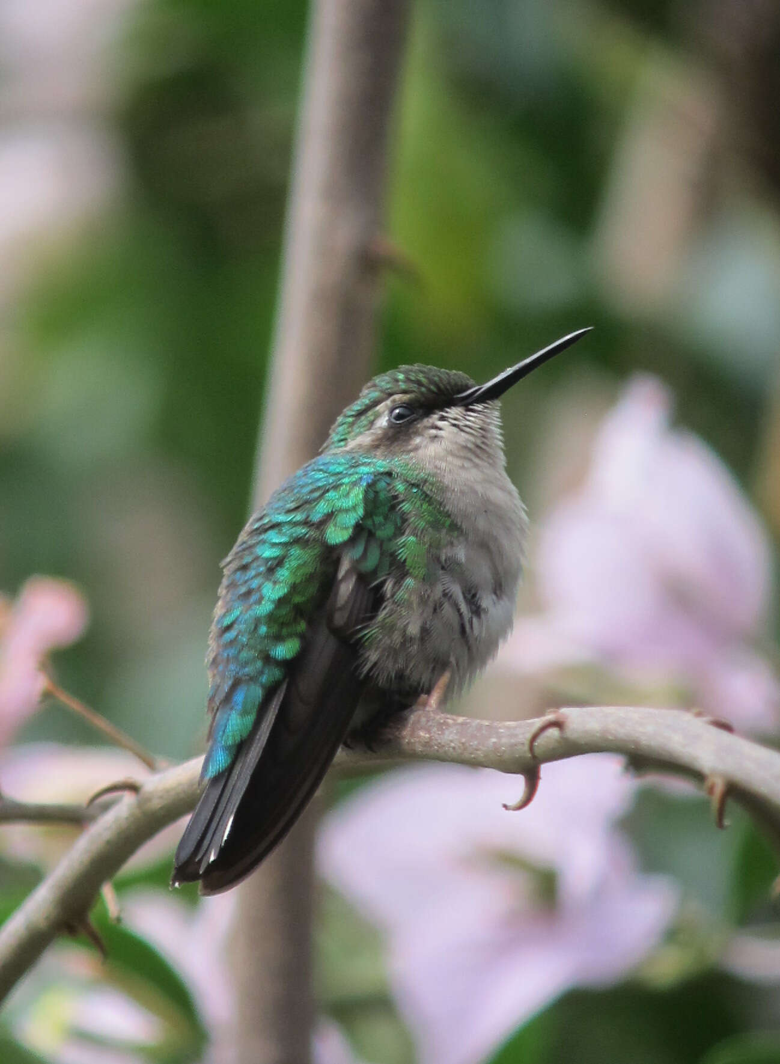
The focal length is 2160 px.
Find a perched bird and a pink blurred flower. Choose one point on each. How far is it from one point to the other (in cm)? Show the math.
Perched bird: pixel (356, 601), depth ≈ 25.6 cm
Pink blurred flower: pixel (654, 568), depth ≈ 29.5 cm
Gap in the image plane ≈ 4.0 cm
Depth gap = 29.5 - 25.6 = 3.9 cm
Straight-line distance = √(gap in the image plane² + depth gap²) = √(4.0² + 3.9²) = 5.6 cm
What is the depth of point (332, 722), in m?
0.237
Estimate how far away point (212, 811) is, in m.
0.224
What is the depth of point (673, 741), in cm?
18.6
